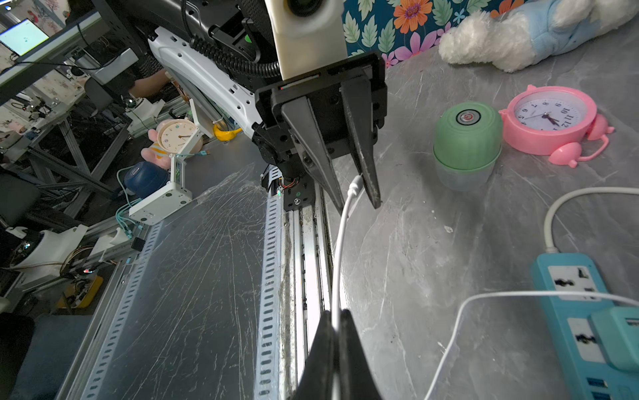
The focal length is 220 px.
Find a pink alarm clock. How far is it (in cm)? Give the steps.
Position in the image: (551, 115)
Opposite edges: (543, 155), (569, 88)
Apparent size = √((569 − 543)² + (155 − 88)²) = 72 px
Real size ≈ 11.1 cm
Depth = focal length × real size ÷ apparent size = 220 × 11.1 ÷ 72 = 33.9 cm
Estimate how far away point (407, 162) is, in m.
0.446
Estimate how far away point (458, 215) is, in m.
0.354
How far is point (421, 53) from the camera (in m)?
0.633
